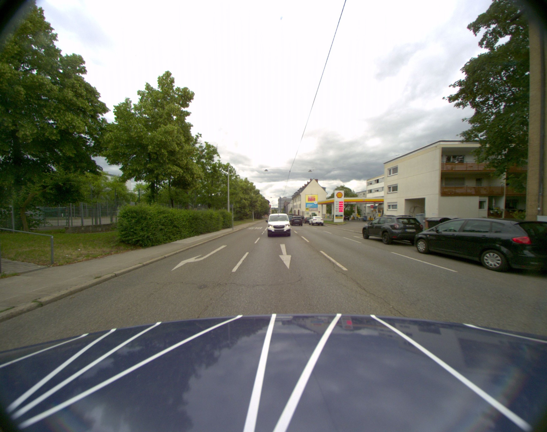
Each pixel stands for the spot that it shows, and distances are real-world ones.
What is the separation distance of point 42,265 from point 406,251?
14.2 m

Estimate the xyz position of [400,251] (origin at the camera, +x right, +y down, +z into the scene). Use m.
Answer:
(6.33, 1.66, 9.67)

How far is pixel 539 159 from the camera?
7.53 meters

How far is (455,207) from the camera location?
70.3 feet

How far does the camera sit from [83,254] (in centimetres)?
752

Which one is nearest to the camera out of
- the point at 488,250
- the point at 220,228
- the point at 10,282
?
the point at 10,282

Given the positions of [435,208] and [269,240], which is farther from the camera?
[435,208]

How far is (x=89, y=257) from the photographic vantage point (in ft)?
23.8

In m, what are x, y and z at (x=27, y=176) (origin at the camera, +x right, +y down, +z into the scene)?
(-16.16, -2.73, 12.55)

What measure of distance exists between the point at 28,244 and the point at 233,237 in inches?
416

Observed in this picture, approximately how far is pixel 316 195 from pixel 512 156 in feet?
219

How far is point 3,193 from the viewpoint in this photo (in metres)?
11.0

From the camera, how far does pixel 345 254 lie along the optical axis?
338 inches

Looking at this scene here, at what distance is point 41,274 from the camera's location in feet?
17.8

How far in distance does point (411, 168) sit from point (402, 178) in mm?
1972

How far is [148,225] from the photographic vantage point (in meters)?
9.31

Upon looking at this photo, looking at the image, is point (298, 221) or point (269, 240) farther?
point (298, 221)

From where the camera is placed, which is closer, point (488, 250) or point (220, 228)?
point (488, 250)

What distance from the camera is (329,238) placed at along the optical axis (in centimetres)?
1420

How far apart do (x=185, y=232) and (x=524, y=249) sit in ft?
49.3

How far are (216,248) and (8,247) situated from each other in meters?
7.54

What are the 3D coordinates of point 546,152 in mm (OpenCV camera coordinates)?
(10398, -2516, 7342)

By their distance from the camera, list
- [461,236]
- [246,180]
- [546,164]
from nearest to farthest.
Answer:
[461,236]
[546,164]
[246,180]
